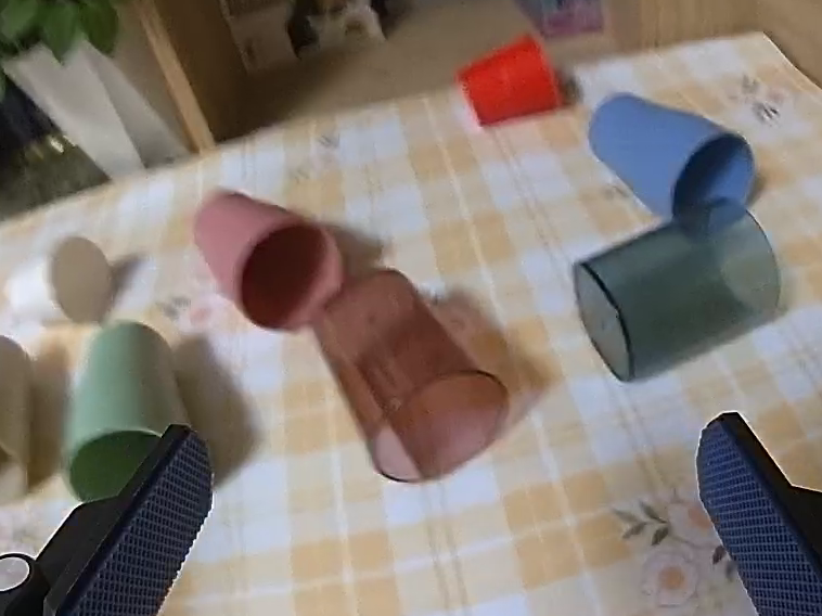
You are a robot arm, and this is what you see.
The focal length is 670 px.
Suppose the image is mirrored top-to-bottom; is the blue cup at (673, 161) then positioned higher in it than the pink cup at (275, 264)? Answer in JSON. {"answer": "no"}
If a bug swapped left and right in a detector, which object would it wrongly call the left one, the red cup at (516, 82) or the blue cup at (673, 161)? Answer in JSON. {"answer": "the blue cup"}
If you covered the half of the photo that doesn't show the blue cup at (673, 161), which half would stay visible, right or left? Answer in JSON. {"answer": "right"}
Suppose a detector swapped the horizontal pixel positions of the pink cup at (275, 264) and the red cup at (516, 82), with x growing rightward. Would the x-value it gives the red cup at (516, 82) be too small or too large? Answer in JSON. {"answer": "too small"}
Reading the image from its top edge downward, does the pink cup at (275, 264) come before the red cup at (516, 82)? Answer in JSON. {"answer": "no"}
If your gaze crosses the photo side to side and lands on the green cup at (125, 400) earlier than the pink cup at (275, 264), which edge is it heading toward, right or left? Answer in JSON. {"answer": "right"}
